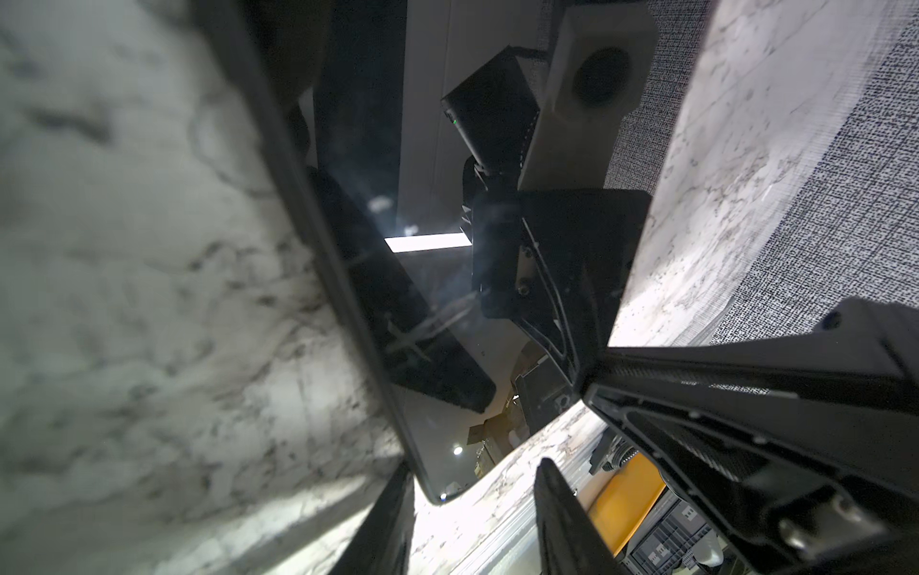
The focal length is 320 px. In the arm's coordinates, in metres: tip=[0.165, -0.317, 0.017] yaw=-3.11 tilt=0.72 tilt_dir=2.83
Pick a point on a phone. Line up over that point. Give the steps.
Phone: at (442, 490)
Going straight down, the gripper lands at: (448, 452)
Gap right in the picture ≈ -0.004 m
Gap up in the picture ≈ -0.019 m
Picture right, in the arm's axes = (cos(yaw), sin(yaw)) = (cos(-3.11), sin(-3.11)) = (-1.000, -0.032)
Picture up, in the arm's axes = (-sin(yaw), cos(yaw)) = (0.032, -1.000)
Move = gap right × picture right + gap up × picture up = -0.004 × (-1.000, -0.032) + (-0.019) × (0.032, -1.000) = (0.003, 0.019) m
Goal = tip + move = (0.165, -0.317) + (0.003, 0.019) = (0.168, -0.298) m
Length of the move = √(0.003² + 0.019²) = 0.019 m
Lined up before the move (within 0.02 m)? 0.019 < 0.02, so yes
